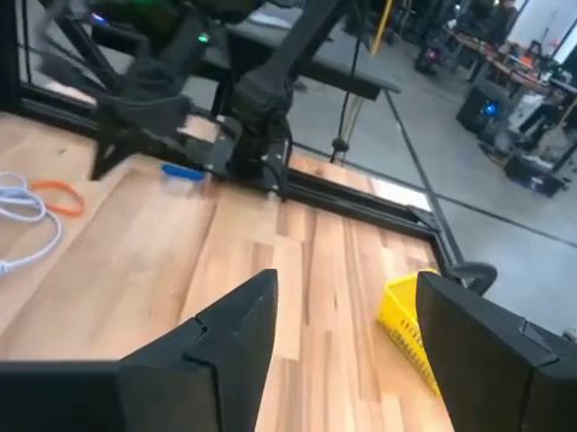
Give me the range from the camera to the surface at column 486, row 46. 4.731 meters
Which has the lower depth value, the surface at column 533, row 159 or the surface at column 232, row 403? the surface at column 232, row 403
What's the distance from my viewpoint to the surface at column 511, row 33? 4.523 meters
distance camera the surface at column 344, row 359 0.446 meters
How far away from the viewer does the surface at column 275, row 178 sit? 0.658 meters
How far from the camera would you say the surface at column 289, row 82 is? 0.575 meters
